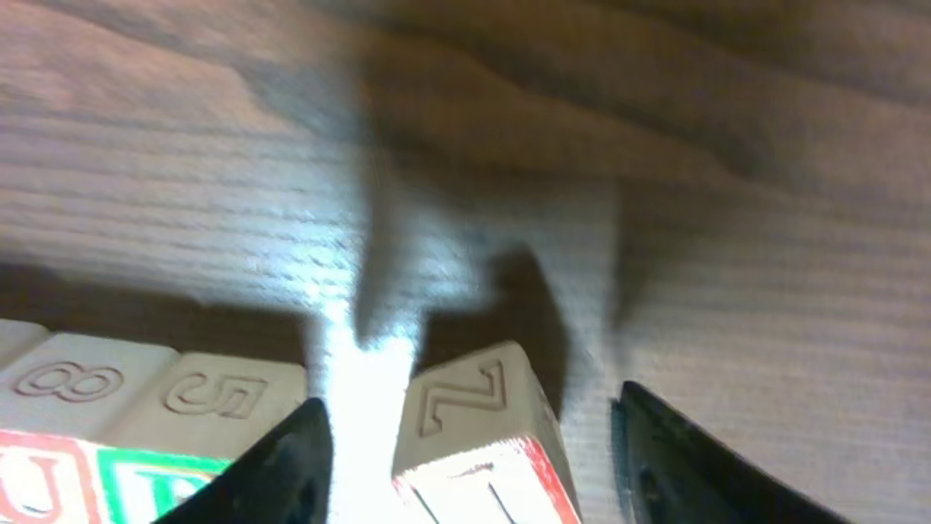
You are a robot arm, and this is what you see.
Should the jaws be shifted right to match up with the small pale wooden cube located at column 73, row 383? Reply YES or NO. NO
